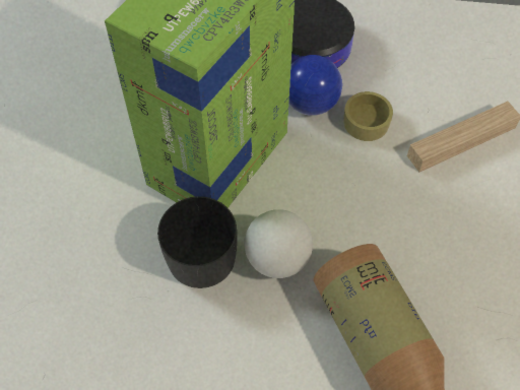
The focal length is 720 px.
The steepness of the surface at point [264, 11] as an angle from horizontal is 90 deg.
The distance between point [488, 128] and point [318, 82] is 0.164m.
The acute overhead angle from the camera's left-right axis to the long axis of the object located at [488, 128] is 27 deg.
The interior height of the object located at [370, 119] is 0.015m.
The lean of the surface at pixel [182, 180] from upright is 0 deg.
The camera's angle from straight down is 31 deg.
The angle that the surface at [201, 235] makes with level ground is 0 deg.
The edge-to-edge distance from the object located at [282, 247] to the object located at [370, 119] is 0.119m.
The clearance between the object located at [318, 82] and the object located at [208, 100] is 0.014m.
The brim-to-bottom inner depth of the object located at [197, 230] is 0.045m.
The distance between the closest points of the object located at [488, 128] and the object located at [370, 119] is 0.029m.
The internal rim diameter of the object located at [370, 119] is 0.039m.
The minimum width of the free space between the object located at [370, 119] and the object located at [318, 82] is 0.008m.
